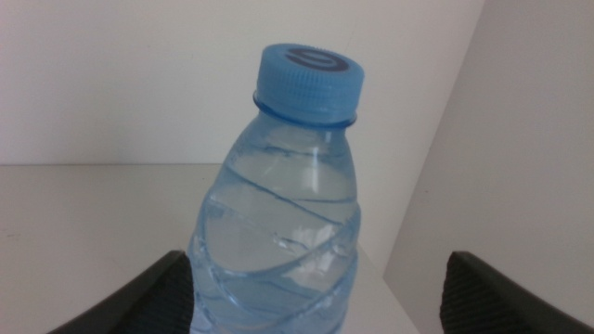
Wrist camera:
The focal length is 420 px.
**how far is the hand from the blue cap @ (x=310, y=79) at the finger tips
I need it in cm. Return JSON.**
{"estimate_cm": 25.2}

